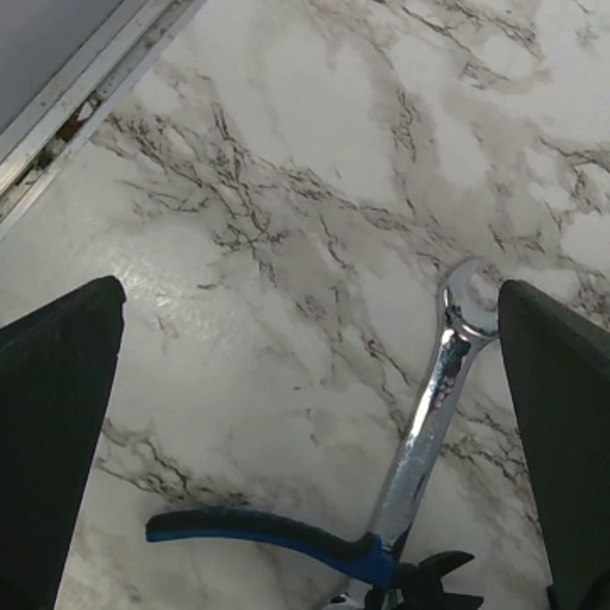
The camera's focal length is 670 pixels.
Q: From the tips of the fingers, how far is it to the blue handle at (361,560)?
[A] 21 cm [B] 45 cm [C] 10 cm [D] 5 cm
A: [A] 21 cm
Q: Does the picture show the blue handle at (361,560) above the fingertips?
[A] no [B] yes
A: [A] no
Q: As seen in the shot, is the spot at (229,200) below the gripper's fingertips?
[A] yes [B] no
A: [B] no
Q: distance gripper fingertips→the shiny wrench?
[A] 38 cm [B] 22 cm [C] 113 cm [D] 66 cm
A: [B] 22 cm
